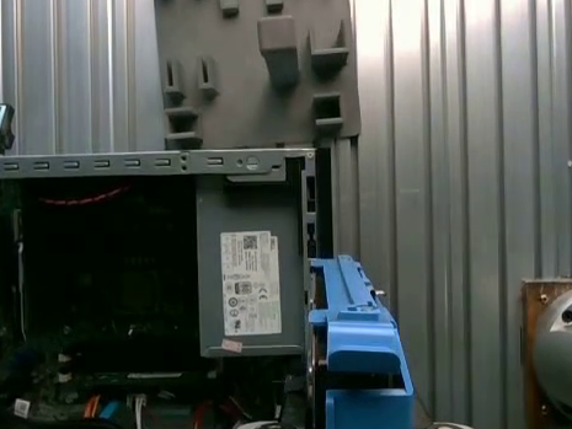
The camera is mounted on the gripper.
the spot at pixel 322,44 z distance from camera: 50.3 cm
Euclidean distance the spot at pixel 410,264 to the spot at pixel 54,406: 38.9 cm
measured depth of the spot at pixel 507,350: 51.6 cm
